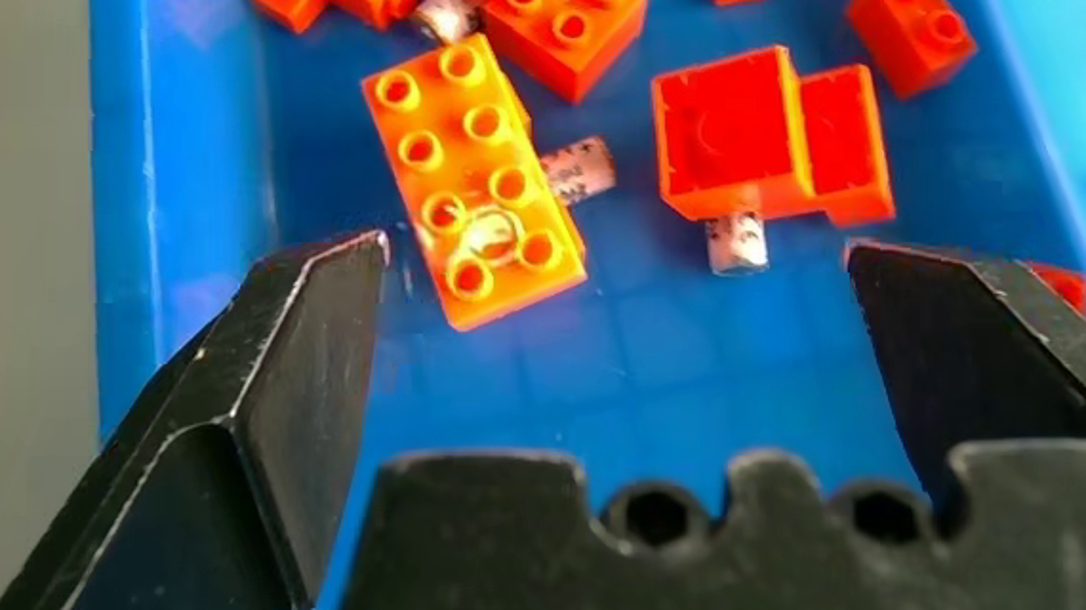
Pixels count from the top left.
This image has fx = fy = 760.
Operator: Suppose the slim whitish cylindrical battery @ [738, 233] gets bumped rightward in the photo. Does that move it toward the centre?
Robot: no
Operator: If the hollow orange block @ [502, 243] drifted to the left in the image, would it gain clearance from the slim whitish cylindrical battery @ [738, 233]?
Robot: yes
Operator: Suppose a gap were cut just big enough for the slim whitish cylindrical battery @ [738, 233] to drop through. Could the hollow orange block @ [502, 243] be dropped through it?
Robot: no
